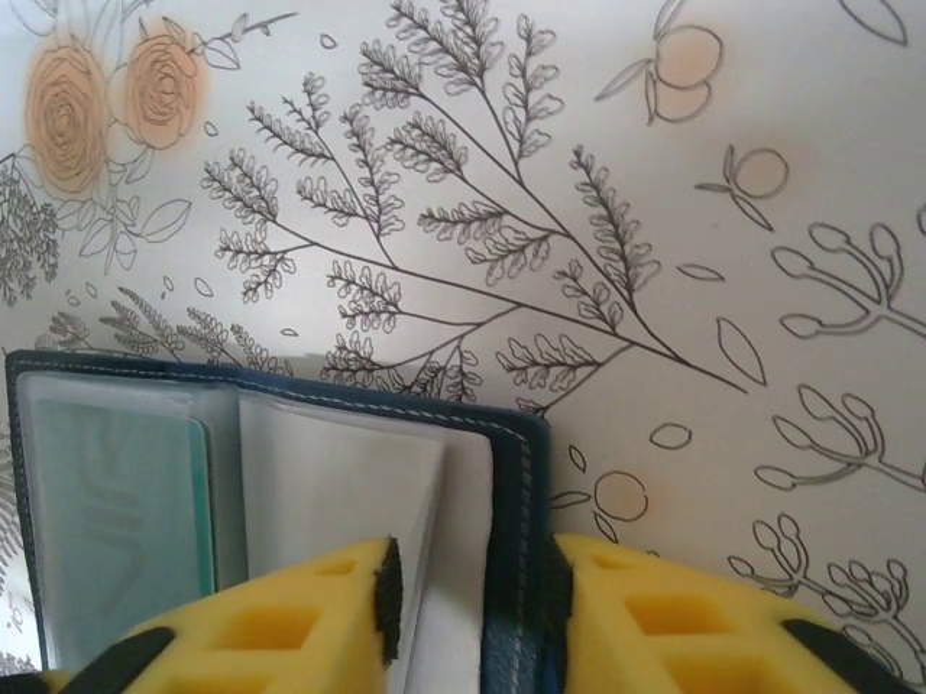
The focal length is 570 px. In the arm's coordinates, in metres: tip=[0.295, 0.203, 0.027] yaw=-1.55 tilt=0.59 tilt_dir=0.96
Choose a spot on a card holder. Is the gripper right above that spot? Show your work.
Card holder: at (514, 485)
Going straight down, the gripper lands at: (494, 542)
Gap right in the image ≈ 0.004 m
Gap up in the image ≈ 0.011 m
Image right, in the arm's axes = (cos(yaw), sin(yaw)) = (cos(-1.55), sin(-1.55)) = (0.021, -1.000)
Image up, in the arm's axes = (-sin(yaw), cos(yaw)) = (1.000, 0.021)
Move = gap right × image right + gap up × image up = 0.004 × (0.021, -1.000) + 0.011 × (1.000, 0.021) = (0.011, -0.004) m
Goal = tip + move = (0.295, 0.203) + (0.011, -0.004) = (0.306, 0.199) m
Distance to move = √(0.011² + (-0.004)²) = 0.012 m
Lined up (within 0.02 m)? 0.012 < 0.02, so yes
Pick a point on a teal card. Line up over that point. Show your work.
Teal card: at (116, 521)
Going straight down, the gripper lands at: (494, 542)
Gap right in the image ≈ -0.094 m
Gap up in the image ≈ -0.009 m, ignoring height (the point only appears above the landing spot because of the viewpoint)
Image right, in the arm's axes = (cos(yaw), sin(yaw)) = (cos(-1.55), sin(-1.55)) = (0.021, -1.000)
Image up, in the arm's axes = (-sin(yaw), cos(yaw)) = (1.000, 0.021)
Move = gap right × image right + gap up × image up = -0.094 × (0.021, -1.000) + (-0.009) × (1.000, 0.021) = (-0.011, 0.094) m
Goal = tip + move = (0.295, 0.203) + (-0.011, 0.094) = (0.284, 0.297) m
Distance to move = √((-0.011)² + 0.094²) = 0.095 m
Lined up before moving (within 0.02 m)? 0.095 ≥ 0.02, so no
